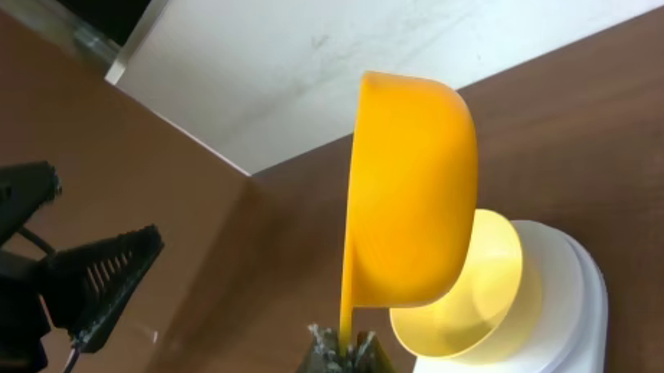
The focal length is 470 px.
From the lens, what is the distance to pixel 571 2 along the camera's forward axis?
486 mm

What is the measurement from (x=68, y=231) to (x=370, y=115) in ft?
3.19

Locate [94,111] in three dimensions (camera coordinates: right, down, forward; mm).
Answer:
(-497, -157, 998)

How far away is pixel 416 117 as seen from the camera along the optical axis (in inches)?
4.12

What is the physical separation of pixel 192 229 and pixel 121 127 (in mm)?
266

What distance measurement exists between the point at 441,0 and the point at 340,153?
349 mm

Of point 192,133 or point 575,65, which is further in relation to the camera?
point 192,133

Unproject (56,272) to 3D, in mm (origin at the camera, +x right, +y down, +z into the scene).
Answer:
(-166, 52, 289)

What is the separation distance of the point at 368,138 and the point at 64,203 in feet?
3.22

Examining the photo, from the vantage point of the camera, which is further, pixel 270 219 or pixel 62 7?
pixel 62 7

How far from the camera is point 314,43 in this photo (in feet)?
2.28

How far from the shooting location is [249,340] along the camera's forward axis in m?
0.69

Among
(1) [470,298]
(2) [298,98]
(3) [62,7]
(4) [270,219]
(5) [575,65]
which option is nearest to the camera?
(1) [470,298]

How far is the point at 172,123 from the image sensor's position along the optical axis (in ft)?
3.56

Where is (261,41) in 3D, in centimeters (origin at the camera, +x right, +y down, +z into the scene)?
(-11.0, -22.8, 73.7)

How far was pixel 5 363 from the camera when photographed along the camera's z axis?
0.25m

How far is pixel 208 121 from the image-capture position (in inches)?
40.07

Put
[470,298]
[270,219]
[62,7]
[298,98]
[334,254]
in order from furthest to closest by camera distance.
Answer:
[62,7], [270,219], [298,98], [334,254], [470,298]

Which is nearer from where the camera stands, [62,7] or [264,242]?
[264,242]

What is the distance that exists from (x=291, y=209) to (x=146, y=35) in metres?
0.41

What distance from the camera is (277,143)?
98.2cm

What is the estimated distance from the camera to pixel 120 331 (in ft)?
3.06

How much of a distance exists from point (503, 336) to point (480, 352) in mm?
18
